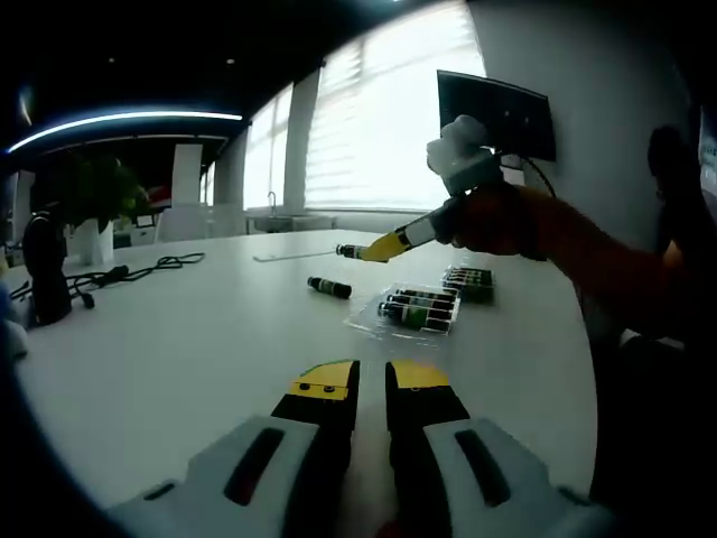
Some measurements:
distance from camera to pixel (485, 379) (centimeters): 15.9
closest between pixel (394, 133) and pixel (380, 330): pixel (380, 330)
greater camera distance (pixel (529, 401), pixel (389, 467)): pixel (529, 401)
